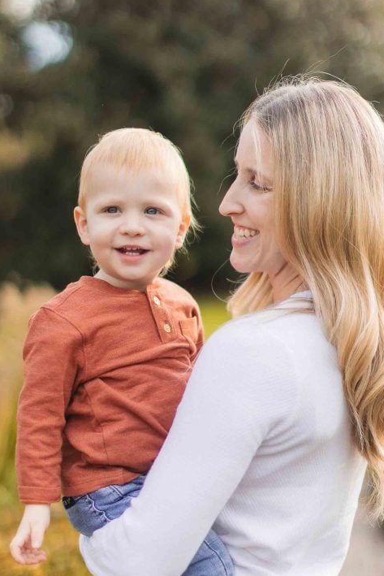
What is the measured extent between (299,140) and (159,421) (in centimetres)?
59

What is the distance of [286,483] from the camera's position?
4.74 feet

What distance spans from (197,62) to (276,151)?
14.2m

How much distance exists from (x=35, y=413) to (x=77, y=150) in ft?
44.5

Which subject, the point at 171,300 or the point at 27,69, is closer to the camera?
the point at 171,300

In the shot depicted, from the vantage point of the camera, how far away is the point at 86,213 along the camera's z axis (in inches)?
70.1

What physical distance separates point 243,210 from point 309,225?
151mm

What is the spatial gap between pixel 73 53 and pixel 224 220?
13.3ft

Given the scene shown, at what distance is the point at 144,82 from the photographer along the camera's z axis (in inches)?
616

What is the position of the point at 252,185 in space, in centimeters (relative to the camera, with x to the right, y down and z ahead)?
(12, -20, 160)

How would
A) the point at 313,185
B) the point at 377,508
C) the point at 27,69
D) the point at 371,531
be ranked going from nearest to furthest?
the point at 313,185
the point at 377,508
the point at 371,531
the point at 27,69

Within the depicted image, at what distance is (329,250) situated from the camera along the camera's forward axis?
1.53m

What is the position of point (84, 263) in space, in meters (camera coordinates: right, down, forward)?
(-1.93, -0.43, 15.01)

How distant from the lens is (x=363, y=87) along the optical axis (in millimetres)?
16088

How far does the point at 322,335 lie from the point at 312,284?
104mm

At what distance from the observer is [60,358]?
1.56 metres

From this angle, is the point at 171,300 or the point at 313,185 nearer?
the point at 313,185

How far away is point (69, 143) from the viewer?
48.3 feet

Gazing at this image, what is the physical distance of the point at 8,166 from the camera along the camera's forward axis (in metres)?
15.8

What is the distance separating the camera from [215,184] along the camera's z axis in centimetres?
1479

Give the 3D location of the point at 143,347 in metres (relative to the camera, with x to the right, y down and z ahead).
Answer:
(-0.10, 0.12, 1.66)

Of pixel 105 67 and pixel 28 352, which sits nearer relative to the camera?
pixel 28 352

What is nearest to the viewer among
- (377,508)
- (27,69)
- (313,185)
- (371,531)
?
(313,185)
